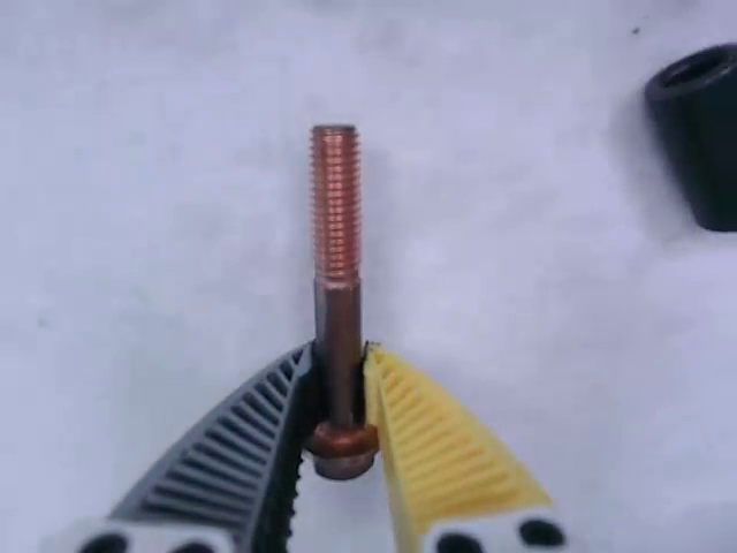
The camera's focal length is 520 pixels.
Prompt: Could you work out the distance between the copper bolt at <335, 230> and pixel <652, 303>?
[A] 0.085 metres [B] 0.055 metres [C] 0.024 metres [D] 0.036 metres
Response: A

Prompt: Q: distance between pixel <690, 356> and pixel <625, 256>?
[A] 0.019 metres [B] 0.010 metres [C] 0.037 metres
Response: C

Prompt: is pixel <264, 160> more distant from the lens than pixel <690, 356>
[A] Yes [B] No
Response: B

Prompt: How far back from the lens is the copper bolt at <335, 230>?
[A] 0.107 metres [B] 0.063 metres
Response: A

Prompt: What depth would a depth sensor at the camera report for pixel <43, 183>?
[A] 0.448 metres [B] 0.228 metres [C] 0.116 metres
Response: C

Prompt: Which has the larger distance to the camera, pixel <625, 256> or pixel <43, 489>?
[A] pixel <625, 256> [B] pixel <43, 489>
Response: B

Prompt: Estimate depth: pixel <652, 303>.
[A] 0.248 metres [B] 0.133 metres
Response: B

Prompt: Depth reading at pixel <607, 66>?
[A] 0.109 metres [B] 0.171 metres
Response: A

